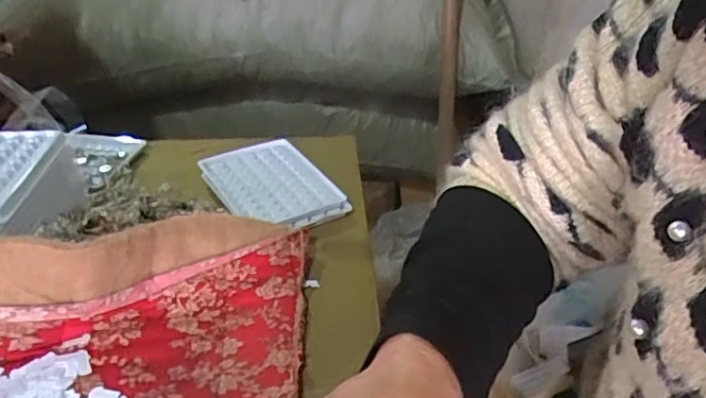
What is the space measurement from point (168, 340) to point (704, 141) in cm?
32.4

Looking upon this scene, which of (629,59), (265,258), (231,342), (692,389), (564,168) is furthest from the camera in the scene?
(265,258)

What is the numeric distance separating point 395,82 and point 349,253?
0.867 meters

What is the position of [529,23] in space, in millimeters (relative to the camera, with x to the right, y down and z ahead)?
(414, -412, 1310)

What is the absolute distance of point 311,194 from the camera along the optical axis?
52.3cm

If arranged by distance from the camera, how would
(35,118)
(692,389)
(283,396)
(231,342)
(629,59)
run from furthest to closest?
1. (35,118)
2. (231,342)
3. (283,396)
4. (629,59)
5. (692,389)

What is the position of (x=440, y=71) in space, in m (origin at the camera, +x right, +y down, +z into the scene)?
(0.203, -0.294, 1.302)

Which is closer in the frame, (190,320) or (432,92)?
(190,320)

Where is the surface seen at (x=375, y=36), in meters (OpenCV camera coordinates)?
(0.053, -0.376, 1.316)

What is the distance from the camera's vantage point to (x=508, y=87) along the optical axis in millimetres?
1241

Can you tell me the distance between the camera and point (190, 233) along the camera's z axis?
16.21 inches

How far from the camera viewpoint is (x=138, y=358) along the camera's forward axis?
36.3 centimetres

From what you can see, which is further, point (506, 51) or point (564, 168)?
point (506, 51)

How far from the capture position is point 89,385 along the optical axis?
1.138 ft

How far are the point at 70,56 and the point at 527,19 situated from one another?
3.210 ft

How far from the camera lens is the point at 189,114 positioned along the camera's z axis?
4.446ft

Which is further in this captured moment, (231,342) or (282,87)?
(282,87)

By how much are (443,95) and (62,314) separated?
1.091 m

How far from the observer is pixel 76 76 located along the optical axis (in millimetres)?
1168

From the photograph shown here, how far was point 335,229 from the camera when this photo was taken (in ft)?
1.638

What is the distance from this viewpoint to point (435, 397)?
19.9cm

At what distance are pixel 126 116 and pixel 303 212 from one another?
0.965 m

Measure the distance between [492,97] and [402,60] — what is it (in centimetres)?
22.3
